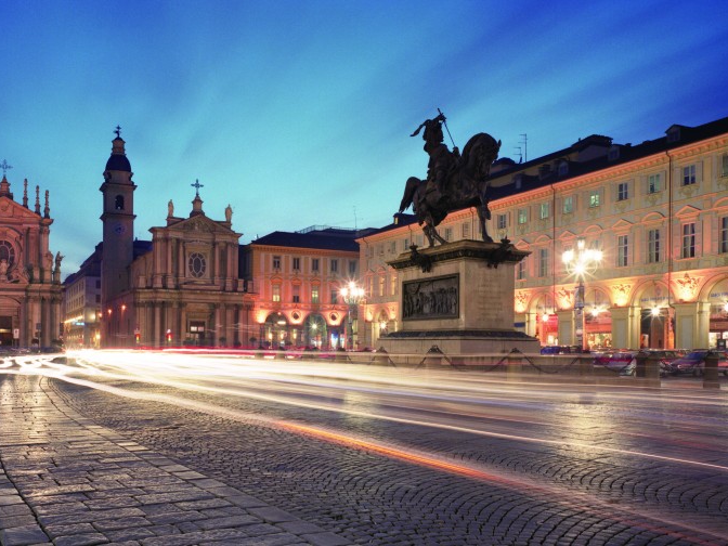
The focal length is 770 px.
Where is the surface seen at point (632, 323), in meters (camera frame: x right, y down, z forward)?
(18.19, 3.44, 54.35)

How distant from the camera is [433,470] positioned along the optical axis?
8.72 m

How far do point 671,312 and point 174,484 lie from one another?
48.4 m

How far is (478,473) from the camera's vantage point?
336 inches

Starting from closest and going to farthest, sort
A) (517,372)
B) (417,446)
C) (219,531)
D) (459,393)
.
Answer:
(219,531), (417,446), (459,393), (517,372)

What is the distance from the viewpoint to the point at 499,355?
26920mm

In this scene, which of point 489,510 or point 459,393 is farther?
point 459,393

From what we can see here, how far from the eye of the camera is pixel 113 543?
5.30m

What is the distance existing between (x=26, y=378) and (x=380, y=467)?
23548 mm

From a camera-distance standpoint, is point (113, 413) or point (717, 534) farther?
point (113, 413)

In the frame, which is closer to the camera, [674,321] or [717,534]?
[717,534]

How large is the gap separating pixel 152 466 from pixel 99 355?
65.8 metres

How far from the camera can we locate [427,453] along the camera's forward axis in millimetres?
10021

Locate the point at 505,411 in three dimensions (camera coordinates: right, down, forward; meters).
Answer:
(2.87, 2.82, 16.05)

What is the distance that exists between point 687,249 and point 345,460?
4660 centimetres

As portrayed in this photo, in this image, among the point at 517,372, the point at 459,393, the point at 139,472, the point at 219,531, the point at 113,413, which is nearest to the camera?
the point at 219,531

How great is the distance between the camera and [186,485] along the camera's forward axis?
7.33m

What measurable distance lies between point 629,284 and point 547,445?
153ft

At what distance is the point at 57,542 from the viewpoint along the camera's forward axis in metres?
5.25

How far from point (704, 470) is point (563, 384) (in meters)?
15.9

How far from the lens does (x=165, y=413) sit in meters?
15.0

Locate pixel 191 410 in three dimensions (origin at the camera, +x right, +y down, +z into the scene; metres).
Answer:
(-3.58, 2.84, 15.79)

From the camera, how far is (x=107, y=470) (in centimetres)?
815
